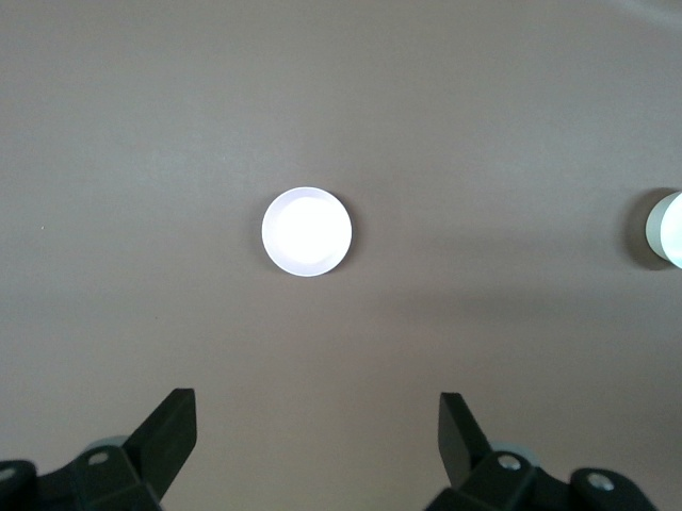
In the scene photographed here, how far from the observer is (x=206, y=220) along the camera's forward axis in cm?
58.9

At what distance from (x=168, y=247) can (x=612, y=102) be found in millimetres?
654

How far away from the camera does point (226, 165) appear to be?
0.579 m

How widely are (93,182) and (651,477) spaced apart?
0.935 meters

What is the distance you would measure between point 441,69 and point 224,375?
53.7 centimetres

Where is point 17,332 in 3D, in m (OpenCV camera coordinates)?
(-0.486, 0.108, 0.609)

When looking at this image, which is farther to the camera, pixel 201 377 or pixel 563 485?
pixel 201 377

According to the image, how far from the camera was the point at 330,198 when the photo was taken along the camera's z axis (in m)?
0.559

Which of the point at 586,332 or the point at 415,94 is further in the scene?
the point at 586,332

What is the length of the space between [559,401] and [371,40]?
1.931ft

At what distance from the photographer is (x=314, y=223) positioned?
58.6 cm

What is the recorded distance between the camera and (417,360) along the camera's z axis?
61.1 centimetres

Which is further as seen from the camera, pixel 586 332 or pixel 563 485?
pixel 586 332

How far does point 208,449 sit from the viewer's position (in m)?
0.632

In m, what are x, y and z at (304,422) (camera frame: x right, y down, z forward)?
(-0.061, 0.246, 0.625)

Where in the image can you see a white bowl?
[669, 229]

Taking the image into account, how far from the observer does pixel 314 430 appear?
0.626m

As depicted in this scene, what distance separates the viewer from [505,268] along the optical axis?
1.949ft
